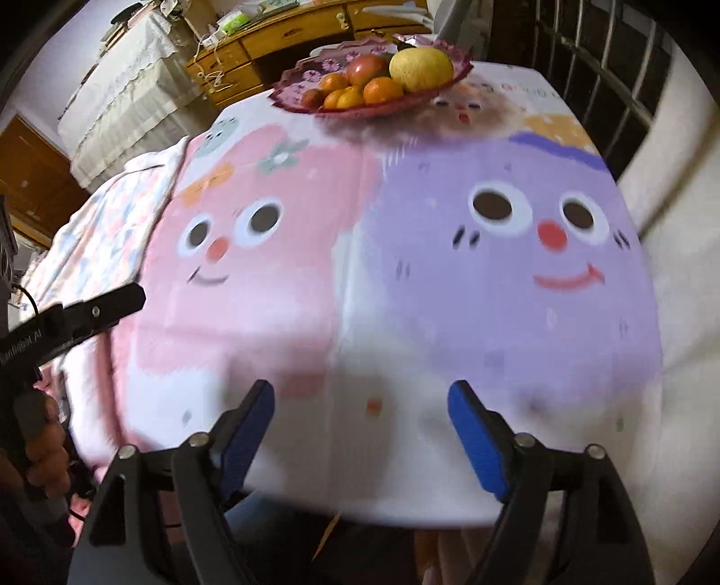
The z-distance from the camera to the surface at <193, 264> is 29.1 cm.
Between the surface at <246, 316> and the surface at <452, 271>, the greater distance from the camera belongs to the surface at <246, 316>.
The camera is separated from the surface at <468, 87> by 28.4 cm.
The direct distance between the surface at <246, 316> and the surface at <230, 205> works out to 16.0 cm.
